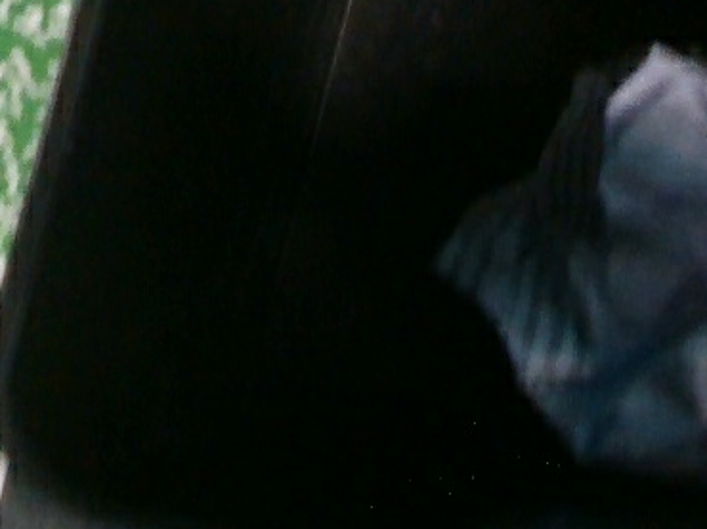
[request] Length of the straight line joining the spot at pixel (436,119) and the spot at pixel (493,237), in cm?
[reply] Around 4.5 cm.
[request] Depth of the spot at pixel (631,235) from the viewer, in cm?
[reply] Around 14.1 cm.
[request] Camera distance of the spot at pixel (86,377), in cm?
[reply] Around 8.8 cm.
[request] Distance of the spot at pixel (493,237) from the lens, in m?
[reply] Around 0.158 m.
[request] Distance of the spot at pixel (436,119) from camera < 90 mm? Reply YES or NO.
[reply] NO.
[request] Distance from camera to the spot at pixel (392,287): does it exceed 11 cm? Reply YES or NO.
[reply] YES.
